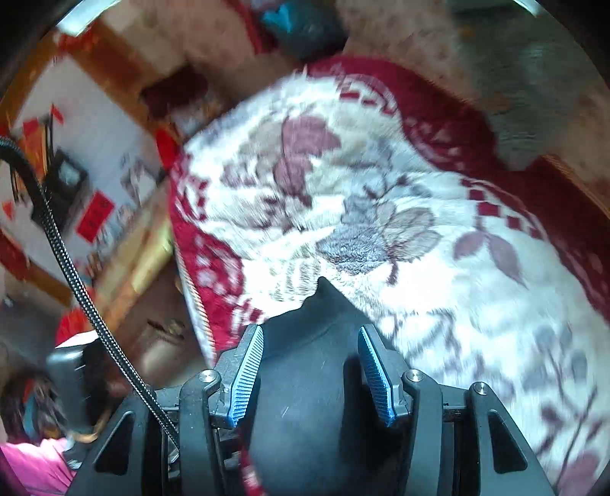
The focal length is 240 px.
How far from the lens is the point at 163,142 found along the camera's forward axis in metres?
1.02

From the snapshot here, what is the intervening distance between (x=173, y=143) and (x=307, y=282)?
1.30 metres

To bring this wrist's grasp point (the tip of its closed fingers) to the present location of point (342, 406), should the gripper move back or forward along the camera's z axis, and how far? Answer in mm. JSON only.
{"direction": "back", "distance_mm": 27}

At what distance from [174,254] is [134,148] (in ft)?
4.53

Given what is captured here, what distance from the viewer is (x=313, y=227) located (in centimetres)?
29.0

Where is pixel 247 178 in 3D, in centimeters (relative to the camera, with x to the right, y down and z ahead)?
(-8.3, -12.9, 30.3)

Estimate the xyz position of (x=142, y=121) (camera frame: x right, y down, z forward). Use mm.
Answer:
(-1053, -964, 1003)

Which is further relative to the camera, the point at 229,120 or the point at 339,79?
the point at 229,120

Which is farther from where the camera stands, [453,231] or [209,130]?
[209,130]

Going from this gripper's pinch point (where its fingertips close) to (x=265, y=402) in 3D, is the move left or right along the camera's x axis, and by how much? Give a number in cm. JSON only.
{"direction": "left", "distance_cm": 2.4}

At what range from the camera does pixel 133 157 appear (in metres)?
1.20

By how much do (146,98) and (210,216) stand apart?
1.12 m

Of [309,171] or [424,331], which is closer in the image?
[424,331]

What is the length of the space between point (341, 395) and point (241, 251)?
0.25 meters

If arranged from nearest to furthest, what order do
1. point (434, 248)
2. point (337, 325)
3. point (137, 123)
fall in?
point (337, 325) → point (434, 248) → point (137, 123)

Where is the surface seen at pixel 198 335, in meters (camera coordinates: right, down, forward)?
(-0.173, 0.102, 0.338)

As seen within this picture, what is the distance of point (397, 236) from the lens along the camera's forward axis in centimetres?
22.5

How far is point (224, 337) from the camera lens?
266 millimetres

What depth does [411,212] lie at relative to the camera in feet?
0.78

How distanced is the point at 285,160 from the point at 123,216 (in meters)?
1.82

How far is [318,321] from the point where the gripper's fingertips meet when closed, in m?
0.03

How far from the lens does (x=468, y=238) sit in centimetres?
18.6

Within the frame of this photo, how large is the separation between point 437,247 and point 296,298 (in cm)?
14.7

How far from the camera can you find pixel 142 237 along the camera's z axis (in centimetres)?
71.2

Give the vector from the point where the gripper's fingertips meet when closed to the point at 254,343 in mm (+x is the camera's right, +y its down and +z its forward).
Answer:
(-24, -5, -33)

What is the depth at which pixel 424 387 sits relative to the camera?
0.211ft

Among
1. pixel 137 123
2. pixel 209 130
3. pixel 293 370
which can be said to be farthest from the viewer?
pixel 137 123
